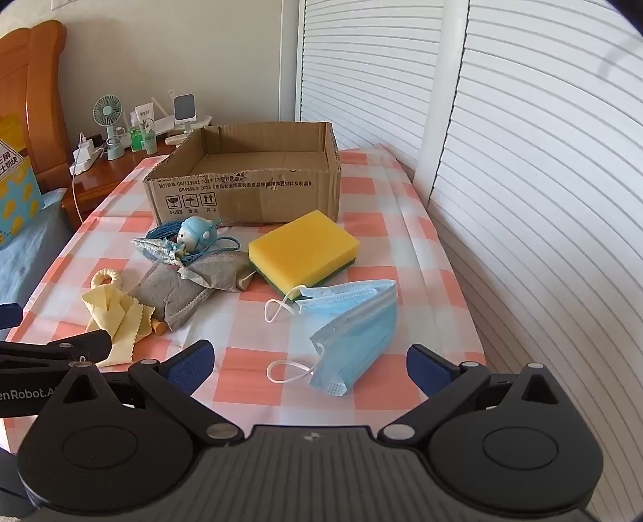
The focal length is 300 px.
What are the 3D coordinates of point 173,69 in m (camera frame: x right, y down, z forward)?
(-0.485, -0.727, 0.784)

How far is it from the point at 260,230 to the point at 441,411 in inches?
13.62

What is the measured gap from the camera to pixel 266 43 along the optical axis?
0.842 m

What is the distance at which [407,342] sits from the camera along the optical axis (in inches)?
10.26

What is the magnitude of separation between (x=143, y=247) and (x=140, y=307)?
73 millimetres

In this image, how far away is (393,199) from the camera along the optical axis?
1.452 feet

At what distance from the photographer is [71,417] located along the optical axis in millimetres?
48

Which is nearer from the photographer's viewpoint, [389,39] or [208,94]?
[389,39]

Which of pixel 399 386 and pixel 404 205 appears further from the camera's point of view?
pixel 404 205

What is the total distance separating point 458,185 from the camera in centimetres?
41.6

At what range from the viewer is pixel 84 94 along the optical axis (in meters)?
0.677

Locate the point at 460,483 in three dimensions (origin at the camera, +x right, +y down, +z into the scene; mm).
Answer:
(26, 37, 38)

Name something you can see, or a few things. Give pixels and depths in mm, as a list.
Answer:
- yellow sponge [302, 245]: 305 mm
- pale yellow cloth [116, 317]: 240 mm
- open cardboard box [248, 196]: 353 mm
- blue plush toy [194, 235]: 314 mm
- grey cloth pouch [180, 293]: 282 mm

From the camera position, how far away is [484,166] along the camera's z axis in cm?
35.6

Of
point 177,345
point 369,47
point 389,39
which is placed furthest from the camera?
point 369,47

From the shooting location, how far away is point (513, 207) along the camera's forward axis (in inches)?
12.97

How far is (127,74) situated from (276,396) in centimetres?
112.1

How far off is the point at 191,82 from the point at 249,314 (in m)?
0.994
